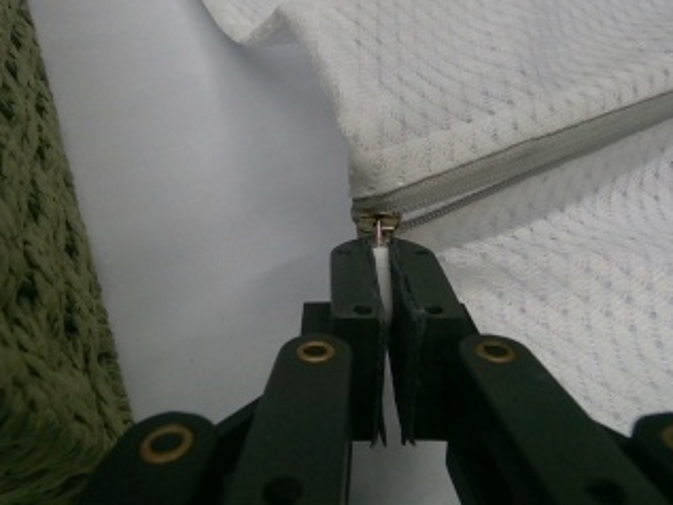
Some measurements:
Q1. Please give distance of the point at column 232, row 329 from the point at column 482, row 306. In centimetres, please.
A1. about 6.3 cm

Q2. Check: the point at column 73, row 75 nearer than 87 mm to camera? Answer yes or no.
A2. no

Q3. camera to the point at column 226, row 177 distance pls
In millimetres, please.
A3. about 150 mm

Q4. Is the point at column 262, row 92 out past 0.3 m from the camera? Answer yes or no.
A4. no

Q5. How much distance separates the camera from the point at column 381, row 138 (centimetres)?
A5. about 10.7 cm

